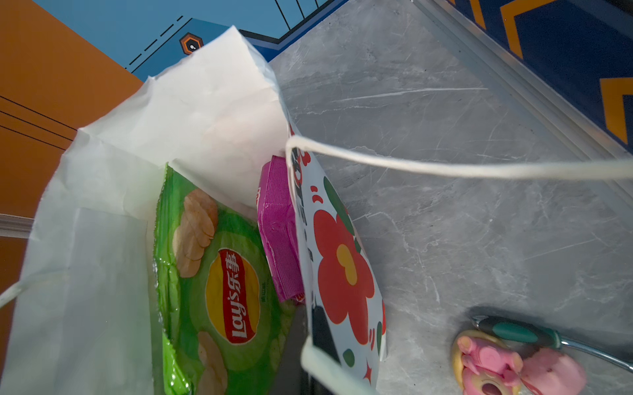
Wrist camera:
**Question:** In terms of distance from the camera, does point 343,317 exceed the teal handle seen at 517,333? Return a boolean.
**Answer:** false

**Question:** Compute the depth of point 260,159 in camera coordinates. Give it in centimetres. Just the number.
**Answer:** 18.2

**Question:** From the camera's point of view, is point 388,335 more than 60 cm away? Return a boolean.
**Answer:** false

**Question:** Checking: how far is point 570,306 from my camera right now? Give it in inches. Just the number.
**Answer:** 8.6

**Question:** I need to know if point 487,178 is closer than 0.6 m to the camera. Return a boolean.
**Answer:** true

